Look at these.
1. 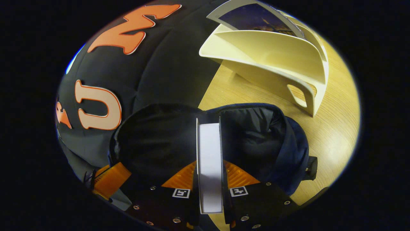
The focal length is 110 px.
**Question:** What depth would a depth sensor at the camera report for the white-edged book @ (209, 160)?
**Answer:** 4.6 inches.

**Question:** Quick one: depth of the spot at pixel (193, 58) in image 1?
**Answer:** 14.0 inches.

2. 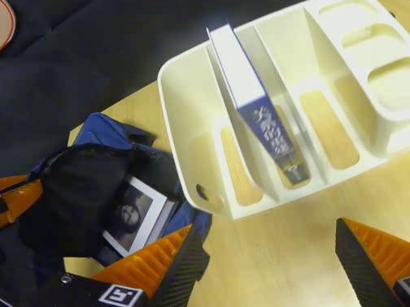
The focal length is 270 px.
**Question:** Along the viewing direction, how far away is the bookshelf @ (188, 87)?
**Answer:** 16.3 inches.

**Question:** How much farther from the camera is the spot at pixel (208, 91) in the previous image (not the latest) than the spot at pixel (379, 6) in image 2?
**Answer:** 10.1 inches.

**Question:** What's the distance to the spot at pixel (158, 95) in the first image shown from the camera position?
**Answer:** 15.4 inches.

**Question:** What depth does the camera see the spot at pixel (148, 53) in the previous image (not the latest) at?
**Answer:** 10.0 inches.

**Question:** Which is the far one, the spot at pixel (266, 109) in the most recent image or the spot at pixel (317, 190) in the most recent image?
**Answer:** The spot at pixel (317, 190) in the most recent image.

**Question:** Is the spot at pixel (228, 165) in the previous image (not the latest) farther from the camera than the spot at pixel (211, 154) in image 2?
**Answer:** No.

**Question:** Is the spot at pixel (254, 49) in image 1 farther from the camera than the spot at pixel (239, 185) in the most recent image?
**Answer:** No.

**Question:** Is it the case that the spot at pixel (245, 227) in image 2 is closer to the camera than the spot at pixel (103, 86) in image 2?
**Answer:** Yes.

